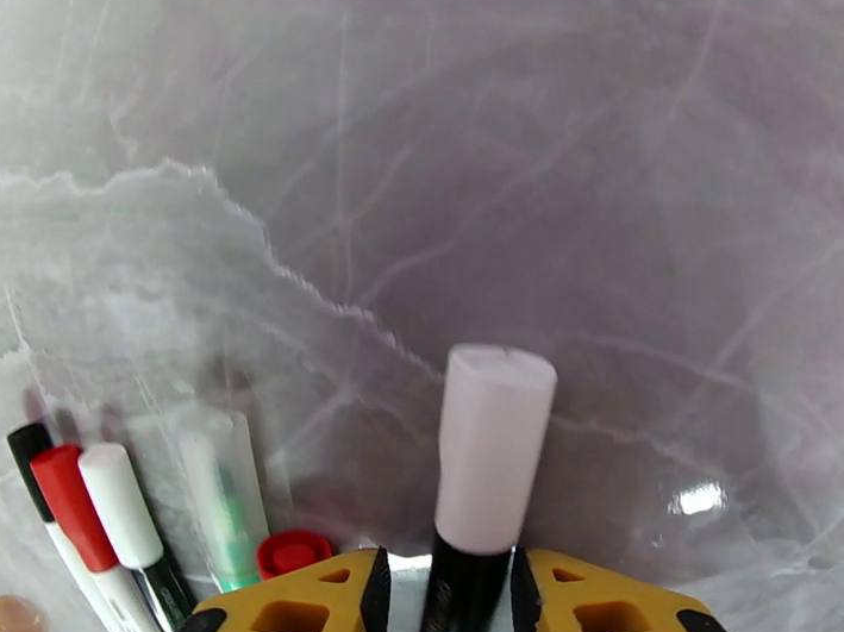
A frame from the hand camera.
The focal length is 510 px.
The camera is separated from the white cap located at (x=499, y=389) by 7 cm.
